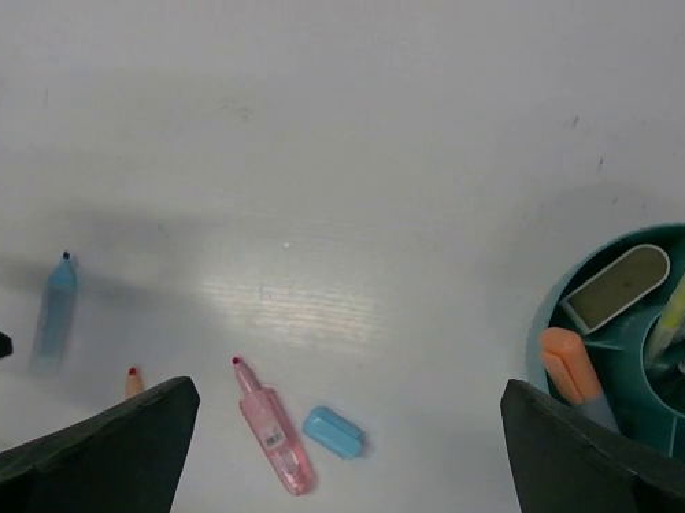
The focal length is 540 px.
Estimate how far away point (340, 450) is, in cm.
38.8
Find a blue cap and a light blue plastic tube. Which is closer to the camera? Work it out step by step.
Blue cap: at (325, 427), depth ≈ 39.1 cm
Light blue plastic tube: at (60, 287), depth ≈ 43.7 cm
Compare the depths: 39.1 < 43.7
Closer: blue cap
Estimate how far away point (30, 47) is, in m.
0.464
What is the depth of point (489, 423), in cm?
38.8
